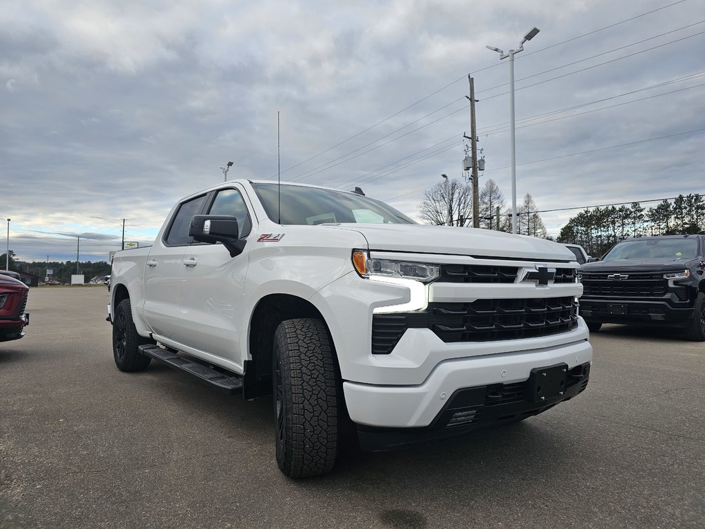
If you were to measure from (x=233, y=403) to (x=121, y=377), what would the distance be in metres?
1.65

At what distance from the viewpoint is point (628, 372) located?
518 cm

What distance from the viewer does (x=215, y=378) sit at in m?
3.27

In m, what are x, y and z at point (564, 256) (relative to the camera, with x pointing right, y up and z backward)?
(1.27, 0.05, -2.93)

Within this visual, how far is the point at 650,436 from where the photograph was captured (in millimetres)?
3223

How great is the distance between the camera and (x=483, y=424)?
2320 mm

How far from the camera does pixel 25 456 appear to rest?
285cm

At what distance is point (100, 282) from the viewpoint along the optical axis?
73.6m

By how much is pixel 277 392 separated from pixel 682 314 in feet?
22.7

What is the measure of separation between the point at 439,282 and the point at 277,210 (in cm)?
141

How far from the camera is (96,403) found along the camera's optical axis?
13.0 ft

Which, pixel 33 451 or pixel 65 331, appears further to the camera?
pixel 65 331

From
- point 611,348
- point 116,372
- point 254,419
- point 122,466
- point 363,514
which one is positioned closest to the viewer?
point 363,514

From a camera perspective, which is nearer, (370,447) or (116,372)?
(370,447)

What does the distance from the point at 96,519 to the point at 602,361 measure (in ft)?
17.9

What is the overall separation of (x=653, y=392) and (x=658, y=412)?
655 mm

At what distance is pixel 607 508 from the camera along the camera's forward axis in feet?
7.41

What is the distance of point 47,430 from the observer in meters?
3.29

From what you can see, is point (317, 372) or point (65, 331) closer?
point (317, 372)

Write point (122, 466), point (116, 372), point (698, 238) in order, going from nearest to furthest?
point (122, 466)
point (116, 372)
point (698, 238)

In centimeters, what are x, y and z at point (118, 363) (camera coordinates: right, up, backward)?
(-254, -107, -531)

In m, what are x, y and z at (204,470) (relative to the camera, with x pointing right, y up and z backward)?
(-0.81, -1.12, -2.68)

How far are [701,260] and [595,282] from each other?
5.28 ft
